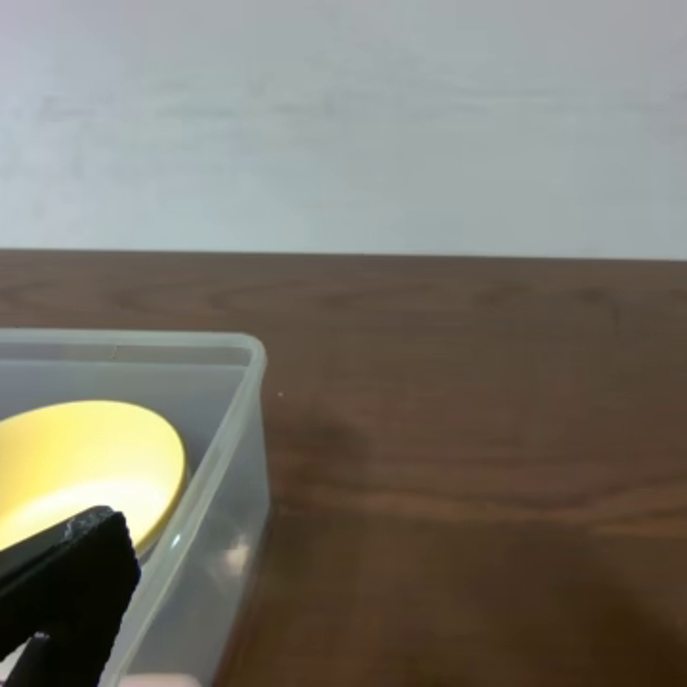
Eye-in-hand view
**Question:** How far should you strafe to line up with the yellow bowl at (79, 455)? Round it.
**Answer:** 16 cm to the left

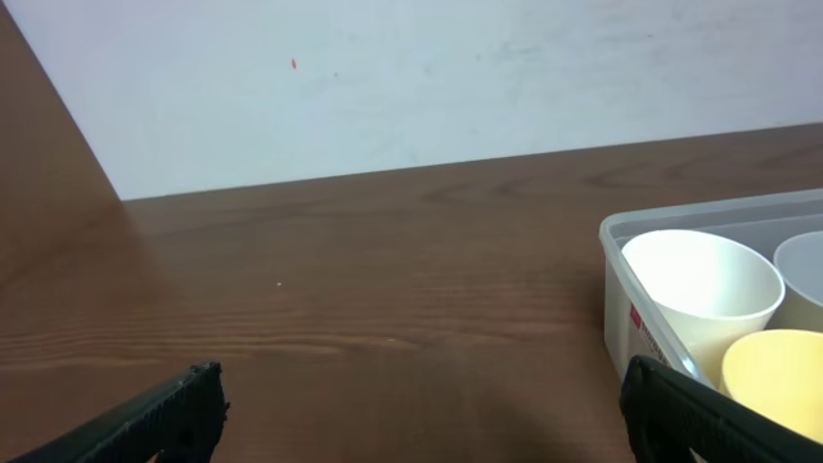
**Question:** How far should you strafe to line up with the container at (759, 220)? Round it.
**Answer:** 22 cm to the right

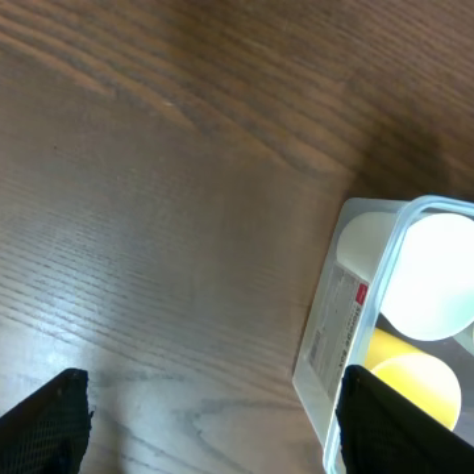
**Question:** How far should you strafe to line up with the yellow cup at (414, 373)? Round it.
**Answer:** 13 cm to the right

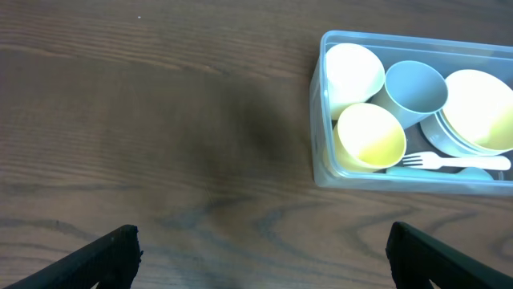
**Question:** How far should you strafe to line up with the container at (450, 55)? Round it.
**Answer:** 25 cm to the right

